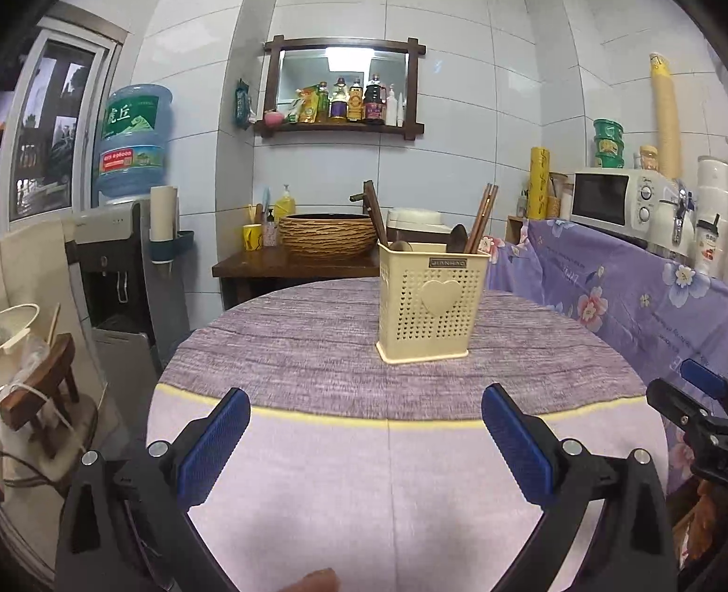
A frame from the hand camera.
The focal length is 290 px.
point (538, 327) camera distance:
50.7 cm
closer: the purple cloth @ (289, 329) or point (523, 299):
The purple cloth @ (289, 329)
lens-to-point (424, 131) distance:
118.7 cm
